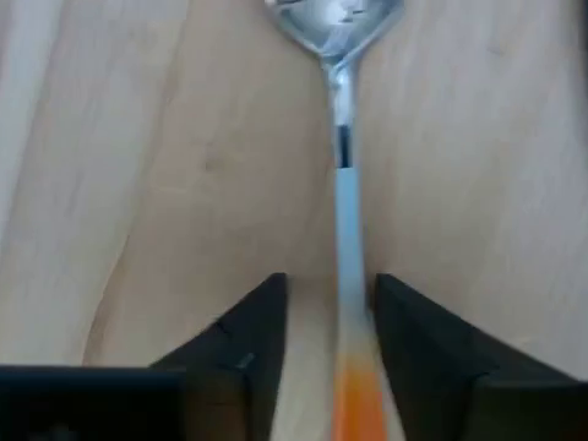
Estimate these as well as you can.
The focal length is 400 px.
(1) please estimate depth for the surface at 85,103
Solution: The depth is 8.6 cm.
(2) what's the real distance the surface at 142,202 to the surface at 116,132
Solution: Looks like 1.6 cm.
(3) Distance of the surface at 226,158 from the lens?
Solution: Roughly 8.9 cm.
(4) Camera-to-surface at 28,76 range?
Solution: About 8.8 cm.
